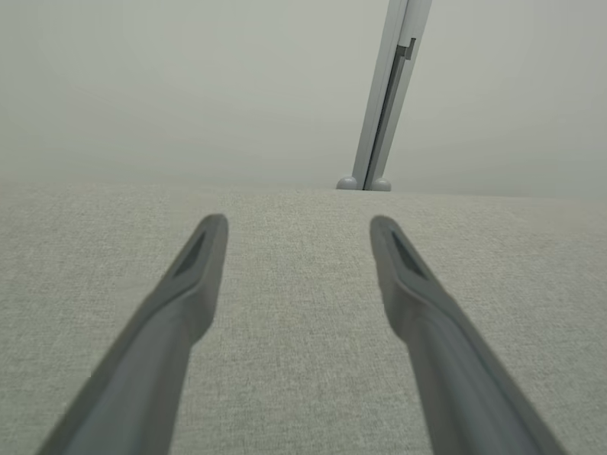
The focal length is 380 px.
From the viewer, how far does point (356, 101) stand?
0.642 m

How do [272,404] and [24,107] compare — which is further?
[24,107]

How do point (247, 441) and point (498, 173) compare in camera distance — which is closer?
point (247, 441)

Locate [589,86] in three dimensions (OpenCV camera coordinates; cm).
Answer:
(54.7, -26.8, 67.3)

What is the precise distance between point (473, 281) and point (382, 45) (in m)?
0.456

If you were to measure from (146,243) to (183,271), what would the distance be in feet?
0.754

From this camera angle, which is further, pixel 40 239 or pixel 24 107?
pixel 24 107

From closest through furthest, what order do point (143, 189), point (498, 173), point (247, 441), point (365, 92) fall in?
point (247, 441) → point (143, 189) → point (365, 92) → point (498, 173)

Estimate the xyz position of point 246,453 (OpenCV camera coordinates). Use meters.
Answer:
(-0.026, 0.103, 0.176)

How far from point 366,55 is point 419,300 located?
608 millimetres

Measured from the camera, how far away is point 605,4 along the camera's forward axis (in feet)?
1.926

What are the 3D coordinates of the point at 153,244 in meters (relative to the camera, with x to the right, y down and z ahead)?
(-0.116, 0.013, 0.293)

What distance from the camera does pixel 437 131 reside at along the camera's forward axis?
69.6cm

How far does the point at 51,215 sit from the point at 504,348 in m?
0.363

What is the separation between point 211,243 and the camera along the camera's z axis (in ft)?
0.304

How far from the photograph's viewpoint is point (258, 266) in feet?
0.927

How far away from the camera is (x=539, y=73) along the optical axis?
2.131 ft

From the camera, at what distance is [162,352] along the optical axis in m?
0.069

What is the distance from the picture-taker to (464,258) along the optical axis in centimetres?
31.9

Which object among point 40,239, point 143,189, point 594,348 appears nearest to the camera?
point 594,348

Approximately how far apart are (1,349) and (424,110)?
0.668 m

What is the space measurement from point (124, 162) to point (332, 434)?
61.4 centimetres

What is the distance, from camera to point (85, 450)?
5.4 centimetres
